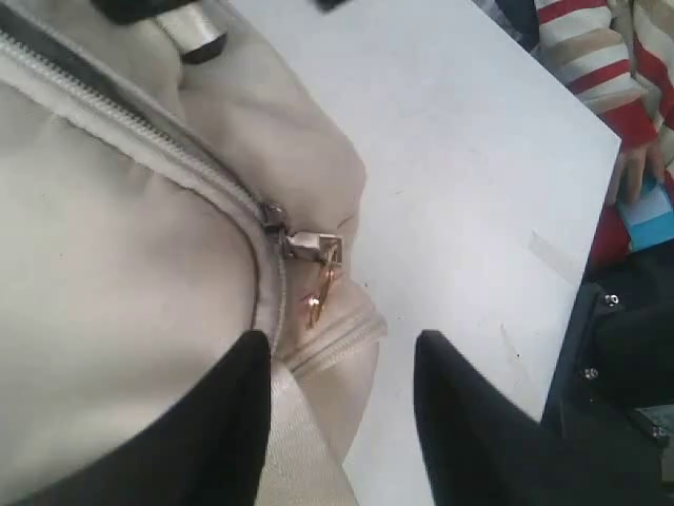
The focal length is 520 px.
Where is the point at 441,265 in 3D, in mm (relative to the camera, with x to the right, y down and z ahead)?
(80, 26, 389)

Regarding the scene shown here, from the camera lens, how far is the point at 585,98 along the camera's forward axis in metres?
0.825

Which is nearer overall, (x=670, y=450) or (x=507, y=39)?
(x=670, y=450)

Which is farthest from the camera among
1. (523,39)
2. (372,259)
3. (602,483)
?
(523,39)

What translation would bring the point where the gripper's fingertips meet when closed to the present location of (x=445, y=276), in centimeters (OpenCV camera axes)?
(8.1, 0.3, 26.7)

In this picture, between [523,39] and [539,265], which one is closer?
[539,265]

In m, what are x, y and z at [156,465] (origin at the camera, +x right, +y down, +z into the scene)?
(-0.023, 0.030, 0.067)

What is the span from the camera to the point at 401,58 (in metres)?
0.472

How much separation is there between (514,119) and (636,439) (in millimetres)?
292

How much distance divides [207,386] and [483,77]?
0.490 m

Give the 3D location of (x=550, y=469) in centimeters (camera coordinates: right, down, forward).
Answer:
(2.7, 3.1, 6.7)

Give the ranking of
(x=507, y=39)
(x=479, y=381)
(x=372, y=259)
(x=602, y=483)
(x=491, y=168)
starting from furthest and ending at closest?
(x=507, y=39) → (x=491, y=168) → (x=372, y=259) → (x=479, y=381) → (x=602, y=483)

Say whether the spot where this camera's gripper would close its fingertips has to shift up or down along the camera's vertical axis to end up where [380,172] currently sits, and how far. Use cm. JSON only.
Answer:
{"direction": "up", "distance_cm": 7.7}

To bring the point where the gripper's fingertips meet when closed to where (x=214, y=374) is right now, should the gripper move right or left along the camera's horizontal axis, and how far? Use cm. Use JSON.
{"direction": "left", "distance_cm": 2.3}

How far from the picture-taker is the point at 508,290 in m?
0.407

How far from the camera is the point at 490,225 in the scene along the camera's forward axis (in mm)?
431

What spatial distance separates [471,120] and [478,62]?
3.17 inches

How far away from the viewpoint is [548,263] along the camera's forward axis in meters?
0.441

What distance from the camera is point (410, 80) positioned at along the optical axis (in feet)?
1.526

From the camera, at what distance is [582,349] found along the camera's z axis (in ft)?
1.310

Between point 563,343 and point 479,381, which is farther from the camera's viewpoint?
point 563,343

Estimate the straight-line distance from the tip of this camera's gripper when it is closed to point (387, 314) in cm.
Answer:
23.4

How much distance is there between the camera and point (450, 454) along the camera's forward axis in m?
0.089

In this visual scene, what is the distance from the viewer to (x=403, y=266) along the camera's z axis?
1.225 feet

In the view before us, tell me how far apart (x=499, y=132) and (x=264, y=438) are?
0.436m

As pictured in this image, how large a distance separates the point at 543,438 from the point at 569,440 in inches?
13.50

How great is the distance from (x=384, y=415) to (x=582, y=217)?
0.291 m
